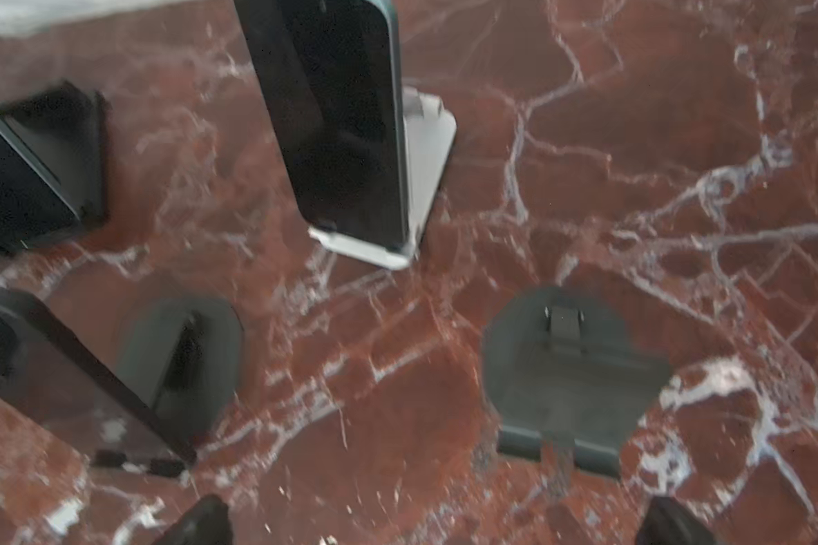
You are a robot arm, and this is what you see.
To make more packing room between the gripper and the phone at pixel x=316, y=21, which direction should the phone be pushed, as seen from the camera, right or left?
left
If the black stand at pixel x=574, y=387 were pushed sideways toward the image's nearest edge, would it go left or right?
right
